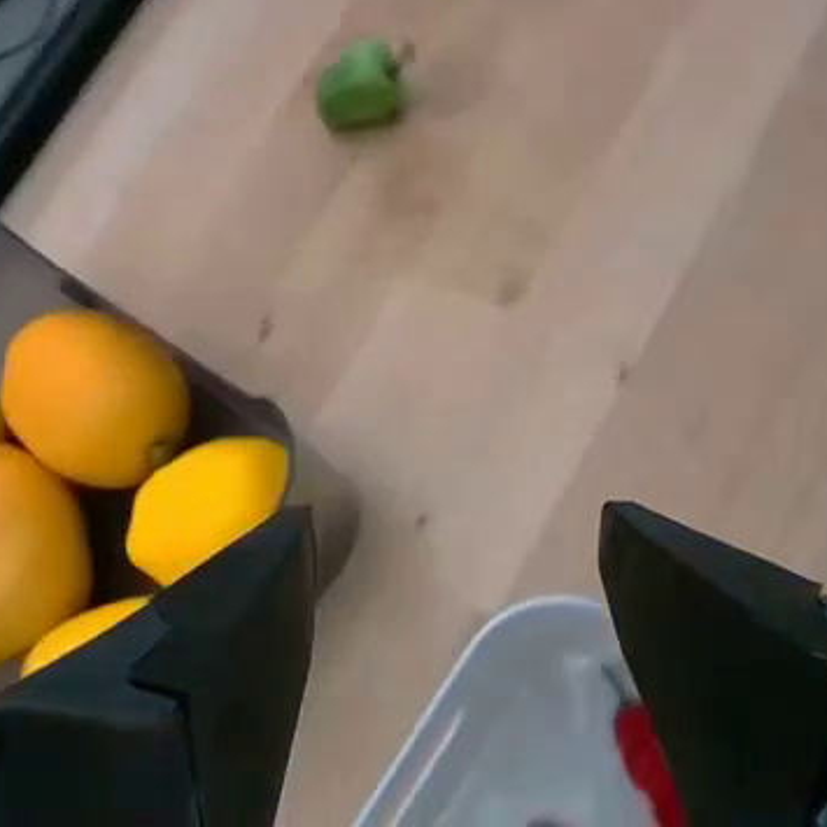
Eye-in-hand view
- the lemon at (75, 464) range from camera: 26.0 cm
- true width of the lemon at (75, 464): 6.8 cm
